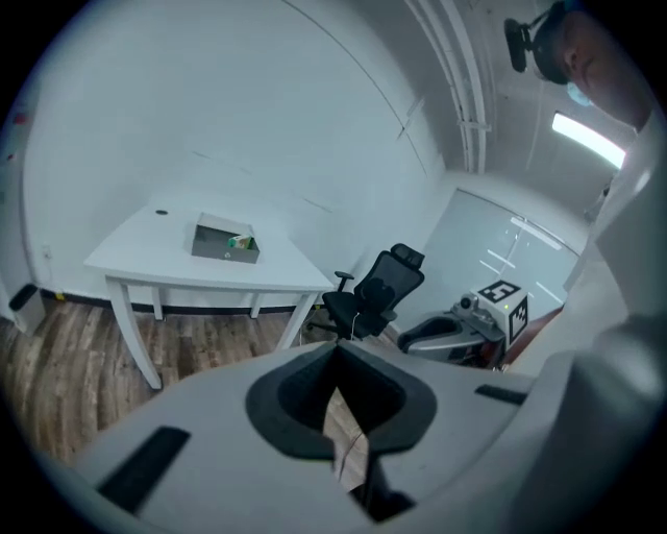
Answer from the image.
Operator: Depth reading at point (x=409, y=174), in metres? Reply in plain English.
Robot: Roughly 1.56m.
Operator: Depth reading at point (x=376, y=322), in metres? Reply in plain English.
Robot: Roughly 1.28m.
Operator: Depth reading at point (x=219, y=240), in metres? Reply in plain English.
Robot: Roughly 0.55m.
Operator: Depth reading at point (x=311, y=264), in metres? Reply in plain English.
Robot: Roughly 0.88m.
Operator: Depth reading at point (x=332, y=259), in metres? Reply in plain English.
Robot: Roughly 1.52m.
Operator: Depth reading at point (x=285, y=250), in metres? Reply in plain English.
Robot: Roughly 0.86m.
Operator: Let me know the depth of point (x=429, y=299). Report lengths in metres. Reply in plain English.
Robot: It's 2.09m away.
